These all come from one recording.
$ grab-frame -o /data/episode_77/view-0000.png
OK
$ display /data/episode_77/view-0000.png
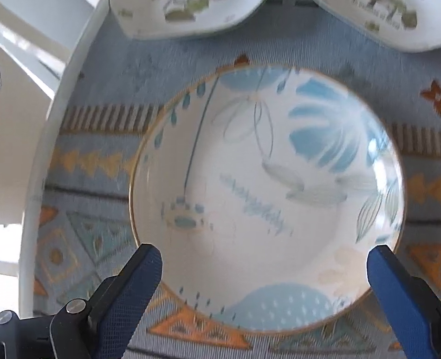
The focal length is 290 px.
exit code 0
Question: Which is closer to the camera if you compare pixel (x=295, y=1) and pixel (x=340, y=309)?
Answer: pixel (x=340, y=309)

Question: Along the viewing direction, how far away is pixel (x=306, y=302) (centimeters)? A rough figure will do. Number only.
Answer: 18

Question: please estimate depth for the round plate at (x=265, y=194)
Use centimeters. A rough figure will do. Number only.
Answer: 21

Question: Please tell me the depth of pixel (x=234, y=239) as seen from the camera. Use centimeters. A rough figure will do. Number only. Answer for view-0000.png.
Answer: 21

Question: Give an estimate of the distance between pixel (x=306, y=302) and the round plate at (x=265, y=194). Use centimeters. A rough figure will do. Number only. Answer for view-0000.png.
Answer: 8

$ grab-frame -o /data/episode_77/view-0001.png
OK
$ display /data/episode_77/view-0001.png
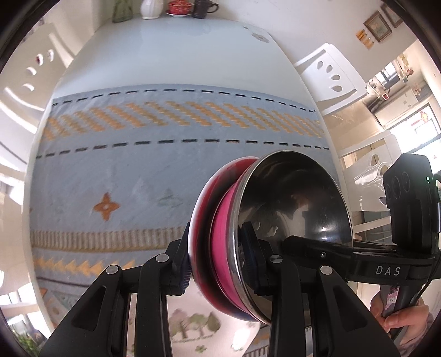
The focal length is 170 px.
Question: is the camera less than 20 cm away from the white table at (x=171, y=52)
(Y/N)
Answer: N.

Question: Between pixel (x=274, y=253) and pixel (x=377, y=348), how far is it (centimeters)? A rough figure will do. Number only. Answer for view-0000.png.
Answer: 12

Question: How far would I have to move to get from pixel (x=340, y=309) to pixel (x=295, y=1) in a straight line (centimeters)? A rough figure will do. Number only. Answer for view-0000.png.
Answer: 30

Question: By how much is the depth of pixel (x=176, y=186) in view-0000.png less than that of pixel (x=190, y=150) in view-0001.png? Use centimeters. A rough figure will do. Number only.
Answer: 5

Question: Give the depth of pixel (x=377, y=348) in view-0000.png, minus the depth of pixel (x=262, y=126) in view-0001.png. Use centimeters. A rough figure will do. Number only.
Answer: -16

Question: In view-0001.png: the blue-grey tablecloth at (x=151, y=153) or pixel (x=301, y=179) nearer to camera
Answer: pixel (x=301, y=179)

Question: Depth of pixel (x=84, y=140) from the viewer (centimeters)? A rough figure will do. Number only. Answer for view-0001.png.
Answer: 22

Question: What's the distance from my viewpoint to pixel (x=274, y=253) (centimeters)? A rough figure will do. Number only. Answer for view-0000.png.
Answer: 20

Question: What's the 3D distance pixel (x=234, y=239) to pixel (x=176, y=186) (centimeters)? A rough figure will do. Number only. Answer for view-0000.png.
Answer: 6

